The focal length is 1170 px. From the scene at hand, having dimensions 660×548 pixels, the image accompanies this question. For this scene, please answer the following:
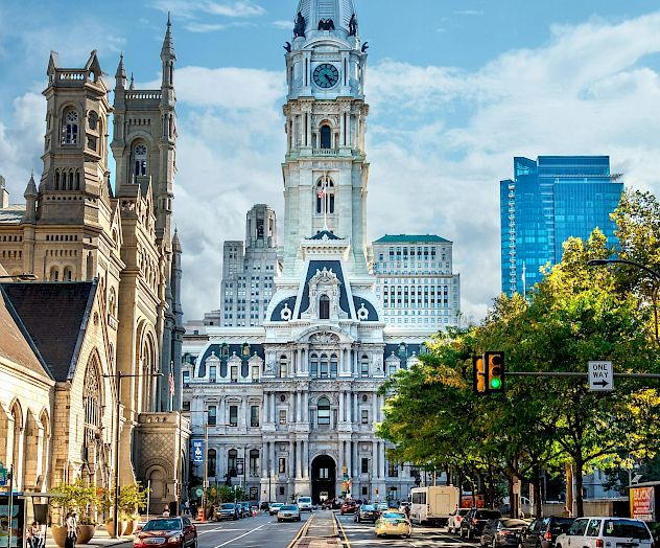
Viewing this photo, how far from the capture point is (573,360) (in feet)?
172

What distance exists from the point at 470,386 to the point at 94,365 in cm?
2677

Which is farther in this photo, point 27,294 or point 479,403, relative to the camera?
point 27,294

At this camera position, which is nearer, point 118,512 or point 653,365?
point 653,365

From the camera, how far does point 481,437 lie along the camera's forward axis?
65500 millimetres

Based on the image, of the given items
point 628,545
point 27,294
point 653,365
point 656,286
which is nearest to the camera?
point 628,545

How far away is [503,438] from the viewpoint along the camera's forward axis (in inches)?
2317

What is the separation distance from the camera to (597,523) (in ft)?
124

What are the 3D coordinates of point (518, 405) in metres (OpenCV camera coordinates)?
(8.49, 5.90, 52.62)

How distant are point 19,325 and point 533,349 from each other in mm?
33763

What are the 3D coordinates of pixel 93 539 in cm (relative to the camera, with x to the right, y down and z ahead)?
(-1257, 1407, 6212)

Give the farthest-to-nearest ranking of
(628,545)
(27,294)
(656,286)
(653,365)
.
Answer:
(27,294) → (656,286) → (653,365) → (628,545)

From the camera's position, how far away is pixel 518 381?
53.5 m

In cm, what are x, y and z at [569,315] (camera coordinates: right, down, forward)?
(1079, 186, 5259)

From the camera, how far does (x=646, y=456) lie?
58438mm

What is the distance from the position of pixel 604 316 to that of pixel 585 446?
604 centimetres

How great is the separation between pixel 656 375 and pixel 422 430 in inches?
1599

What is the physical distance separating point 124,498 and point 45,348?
1025 centimetres

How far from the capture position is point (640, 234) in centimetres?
6050

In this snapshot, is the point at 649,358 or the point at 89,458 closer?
the point at 649,358

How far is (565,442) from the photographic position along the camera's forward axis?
5375cm

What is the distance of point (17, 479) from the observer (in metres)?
60.5

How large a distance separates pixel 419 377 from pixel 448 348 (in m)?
3.45
